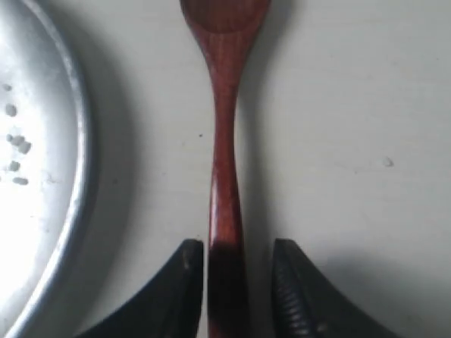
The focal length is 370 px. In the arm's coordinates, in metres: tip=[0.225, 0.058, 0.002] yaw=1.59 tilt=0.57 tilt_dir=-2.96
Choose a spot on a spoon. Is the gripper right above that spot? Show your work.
Spoon: at (224, 26)
Where the gripper would land: (240, 265)
Error right in the picture: about -0.009 m
Error up in the picture: about 0.093 m
Picture right, in the arm's axes = (cos(yaw), sin(yaw)) = (cos(1.59), sin(1.59)) = (-0.019, 1.000)
Picture up, in the arm's axes = (-sin(yaw), cos(yaw)) = (-1.000, -0.019)
Move = error right * picture right + error up * picture up = -0.009 * (-0.019, 1.000) + 0.093 * (-1.000, -0.019) = (-0.093, -0.011) m
New position = tip + move = (0.225, 0.058) + (-0.093, -0.011) = (0.132, 0.047) m
Length of the move = sqrt((-0.093)^2 + (-0.011)^2) = 0.094 m
Lined up (within 0.02 m)? 0.094 >= 0.02, so no
